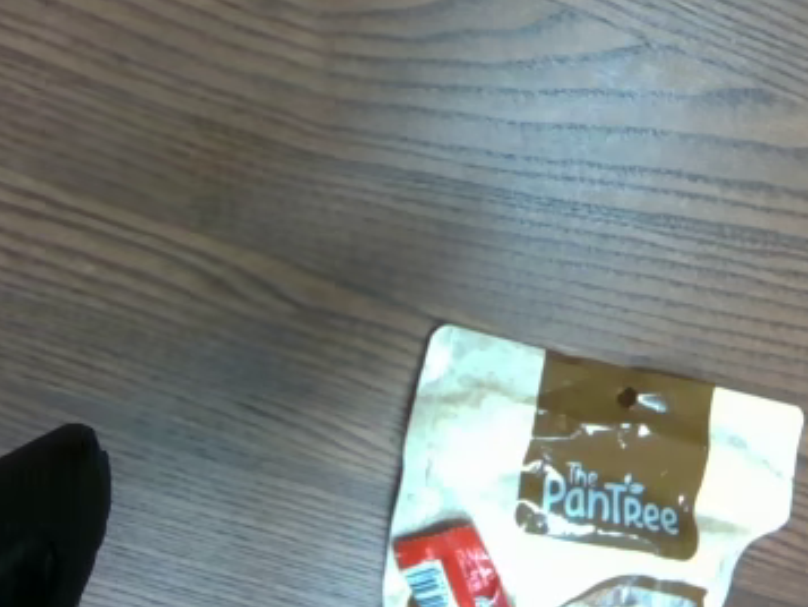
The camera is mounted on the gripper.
From the wrist camera's point of view, how high or low is the barcode near <426, 580> relative to the gripper's aim?
Down by 16.5 cm
In this wrist-cam shot, is the barcode near <426, 580> on the left or the right side of the fingers?
Left
Forward distance along the gripper's pointing direction, fingertips to the barcode near <426, 580>?
10.7 cm
